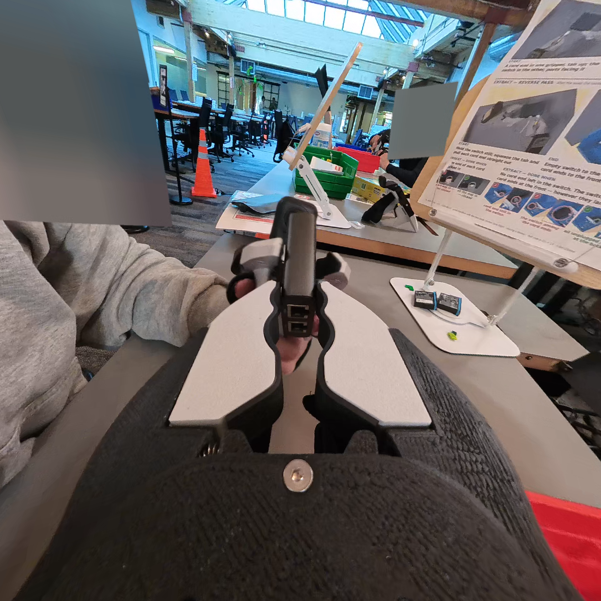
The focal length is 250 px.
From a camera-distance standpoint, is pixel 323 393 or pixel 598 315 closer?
pixel 323 393

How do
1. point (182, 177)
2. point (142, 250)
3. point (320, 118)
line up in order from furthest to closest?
point (182, 177) → point (320, 118) → point (142, 250)

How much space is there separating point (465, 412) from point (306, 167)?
632mm

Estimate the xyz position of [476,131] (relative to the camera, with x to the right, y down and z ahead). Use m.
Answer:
(0.289, -0.278, 0.414)

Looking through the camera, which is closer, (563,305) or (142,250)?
(142,250)

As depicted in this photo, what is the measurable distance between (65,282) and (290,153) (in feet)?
1.667

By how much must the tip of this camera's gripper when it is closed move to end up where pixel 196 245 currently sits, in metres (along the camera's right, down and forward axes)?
(-0.858, -0.449, 1.943)

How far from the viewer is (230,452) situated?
0.187 feet

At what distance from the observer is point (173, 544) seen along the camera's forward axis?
4.1 centimetres

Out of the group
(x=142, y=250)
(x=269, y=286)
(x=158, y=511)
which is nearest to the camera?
(x=158, y=511)

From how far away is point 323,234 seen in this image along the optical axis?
62.2 cm

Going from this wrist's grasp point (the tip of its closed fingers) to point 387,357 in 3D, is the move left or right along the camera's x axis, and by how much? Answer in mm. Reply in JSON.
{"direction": "right", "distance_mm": 29}

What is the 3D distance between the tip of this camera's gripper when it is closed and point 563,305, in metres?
2.726

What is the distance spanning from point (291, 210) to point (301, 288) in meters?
0.163

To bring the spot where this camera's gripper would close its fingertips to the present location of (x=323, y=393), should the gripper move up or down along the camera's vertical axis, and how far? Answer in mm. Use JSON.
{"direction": "down", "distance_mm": 34}

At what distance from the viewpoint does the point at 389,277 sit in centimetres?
58.1

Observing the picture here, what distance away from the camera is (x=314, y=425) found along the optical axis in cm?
26.8

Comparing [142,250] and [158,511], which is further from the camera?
[142,250]

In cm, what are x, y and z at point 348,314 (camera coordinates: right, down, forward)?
(1.9, 0.6, 10.1)

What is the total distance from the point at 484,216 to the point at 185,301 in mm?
461

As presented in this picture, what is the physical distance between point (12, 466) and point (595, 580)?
0.416 meters

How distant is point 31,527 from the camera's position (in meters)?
0.175

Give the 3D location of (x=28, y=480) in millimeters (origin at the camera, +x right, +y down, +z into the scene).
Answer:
(-209, 139, 194)

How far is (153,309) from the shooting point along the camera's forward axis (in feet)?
0.974

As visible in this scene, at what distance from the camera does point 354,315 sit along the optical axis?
0.330 feet

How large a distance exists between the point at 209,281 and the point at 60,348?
14.9cm

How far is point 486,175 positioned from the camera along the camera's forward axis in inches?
15.88
